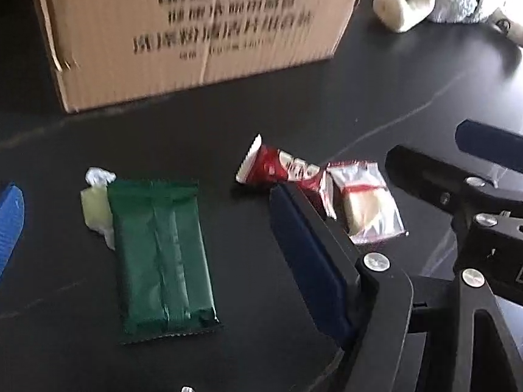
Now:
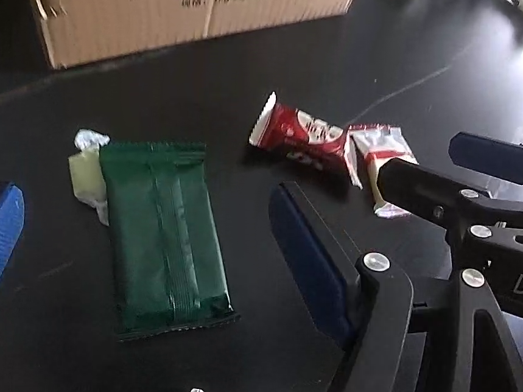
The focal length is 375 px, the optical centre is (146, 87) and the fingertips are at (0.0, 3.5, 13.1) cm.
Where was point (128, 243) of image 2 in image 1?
[131, 264]
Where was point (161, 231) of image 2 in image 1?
[158, 254]
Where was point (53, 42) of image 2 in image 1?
[66, 90]
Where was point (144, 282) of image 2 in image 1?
[143, 295]
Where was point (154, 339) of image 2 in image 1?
[151, 343]
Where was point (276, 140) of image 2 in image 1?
[259, 178]
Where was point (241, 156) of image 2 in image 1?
[229, 191]
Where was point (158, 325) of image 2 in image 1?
[154, 331]
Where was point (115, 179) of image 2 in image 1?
[121, 210]
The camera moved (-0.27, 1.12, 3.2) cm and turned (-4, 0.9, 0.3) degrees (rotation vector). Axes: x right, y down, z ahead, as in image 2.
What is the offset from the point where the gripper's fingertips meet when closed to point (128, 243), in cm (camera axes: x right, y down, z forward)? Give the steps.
In image 1: (131, 264)
Lens distortion: too large to triangulate
Depth by eye ≈ 14.6 cm
Right of the camera ≈ -0.7 cm
Down from the camera ≈ 6.5 cm
From the fingertips = (right, down, depth) - fingertips = (-0.7, 6.5, 14.6) - (0.0, 3.5, 13.1) = (-0.7, 3.0, 1.5) cm
Between the fingers? no
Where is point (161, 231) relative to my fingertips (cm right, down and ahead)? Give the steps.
In image 1: (158, 254)
Lens distortion: too large to triangulate
Depth by eye ≈ 15.3 cm
Right of the camera ≈ 0.7 cm
Down from the camera ≈ 6.2 cm
From the fingertips = (right, down, depth) - fingertips = (0.7, 6.2, 15.3) - (0.0, 3.5, 13.1) = (0.7, 2.7, 2.2) cm
Between the fingers? no
